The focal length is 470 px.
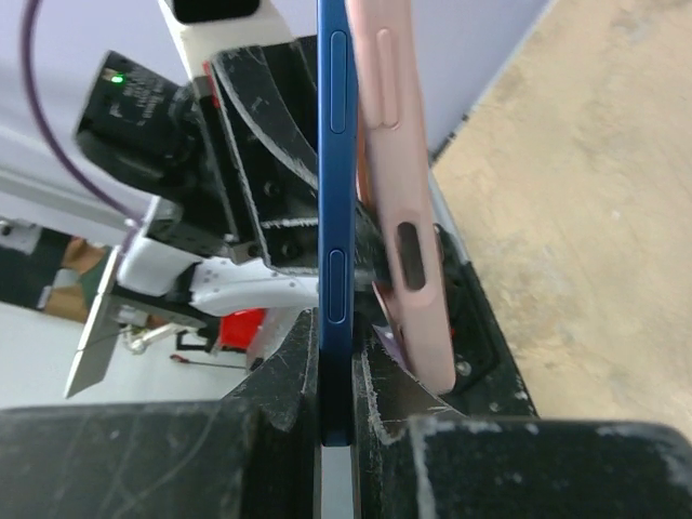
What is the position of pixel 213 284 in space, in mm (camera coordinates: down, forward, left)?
(29, 539, 153)

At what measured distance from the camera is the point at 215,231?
33.6cm

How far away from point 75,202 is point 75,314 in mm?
2493

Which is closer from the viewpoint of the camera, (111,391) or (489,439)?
(489,439)

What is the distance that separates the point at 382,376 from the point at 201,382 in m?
3.02

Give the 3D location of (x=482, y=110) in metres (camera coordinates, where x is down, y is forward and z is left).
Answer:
(-0.188, 0.596, -0.173)

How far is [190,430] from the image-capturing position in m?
0.03

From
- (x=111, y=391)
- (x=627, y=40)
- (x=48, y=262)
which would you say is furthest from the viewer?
(x=111, y=391)

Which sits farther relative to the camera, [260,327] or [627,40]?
[260,327]

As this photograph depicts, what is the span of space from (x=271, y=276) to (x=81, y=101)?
1.438 feet

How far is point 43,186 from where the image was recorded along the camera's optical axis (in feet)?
2.19

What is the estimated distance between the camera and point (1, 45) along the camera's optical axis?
0.62 m

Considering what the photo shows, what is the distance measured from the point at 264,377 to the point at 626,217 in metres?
0.36

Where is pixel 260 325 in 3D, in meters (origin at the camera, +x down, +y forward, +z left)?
(0.188, 1.322, 0.243)

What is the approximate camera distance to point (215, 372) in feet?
9.76

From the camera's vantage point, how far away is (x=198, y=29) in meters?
0.21

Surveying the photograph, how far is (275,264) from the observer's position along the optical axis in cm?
22.0

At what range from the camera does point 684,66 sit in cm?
36.0

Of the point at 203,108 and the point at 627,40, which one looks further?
the point at 627,40

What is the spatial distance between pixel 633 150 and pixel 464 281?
199mm

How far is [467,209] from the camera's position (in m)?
0.56

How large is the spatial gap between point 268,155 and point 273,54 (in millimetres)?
45

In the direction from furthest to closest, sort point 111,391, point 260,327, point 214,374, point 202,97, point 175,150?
1. point 214,374
2. point 111,391
3. point 260,327
4. point 175,150
5. point 202,97
